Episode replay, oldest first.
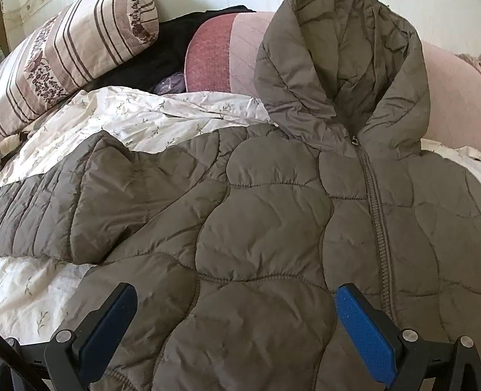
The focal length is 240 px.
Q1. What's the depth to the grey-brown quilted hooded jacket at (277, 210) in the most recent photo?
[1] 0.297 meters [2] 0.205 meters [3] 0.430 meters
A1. [2] 0.205 meters

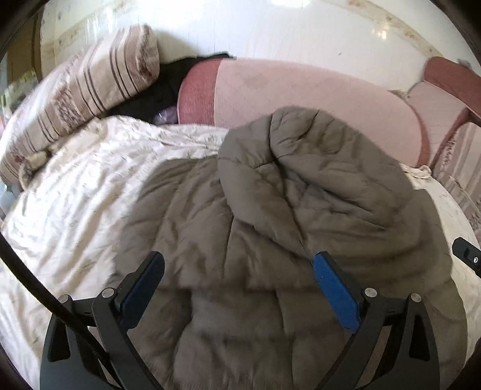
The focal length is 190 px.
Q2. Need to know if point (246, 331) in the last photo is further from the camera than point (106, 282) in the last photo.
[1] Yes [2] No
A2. [2] No

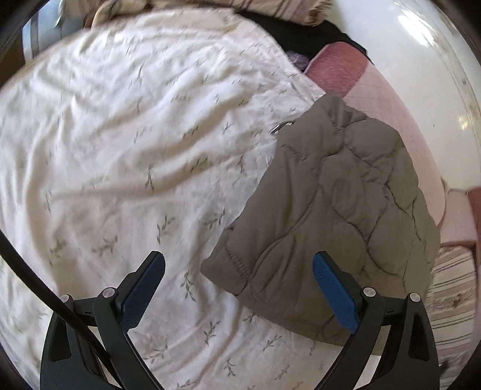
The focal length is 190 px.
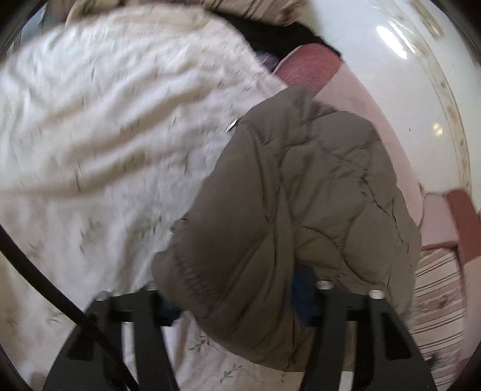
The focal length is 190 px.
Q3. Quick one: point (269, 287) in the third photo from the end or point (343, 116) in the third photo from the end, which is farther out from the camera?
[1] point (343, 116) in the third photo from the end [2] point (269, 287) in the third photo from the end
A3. [1] point (343, 116) in the third photo from the end

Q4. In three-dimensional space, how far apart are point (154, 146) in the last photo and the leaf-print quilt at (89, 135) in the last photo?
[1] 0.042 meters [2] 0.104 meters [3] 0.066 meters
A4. [3] 0.066 meters

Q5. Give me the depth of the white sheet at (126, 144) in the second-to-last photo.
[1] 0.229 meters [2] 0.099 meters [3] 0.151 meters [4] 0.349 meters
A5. [3] 0.151 meters

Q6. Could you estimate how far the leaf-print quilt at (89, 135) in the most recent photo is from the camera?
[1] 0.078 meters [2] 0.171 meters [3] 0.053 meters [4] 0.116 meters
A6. [4] 0.116 meters

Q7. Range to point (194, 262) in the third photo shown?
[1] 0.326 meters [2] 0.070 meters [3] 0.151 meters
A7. [3] 0.151 meters

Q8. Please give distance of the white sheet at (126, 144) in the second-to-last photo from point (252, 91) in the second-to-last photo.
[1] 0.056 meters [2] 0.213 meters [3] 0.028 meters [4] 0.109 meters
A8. [2] 0.213 meters

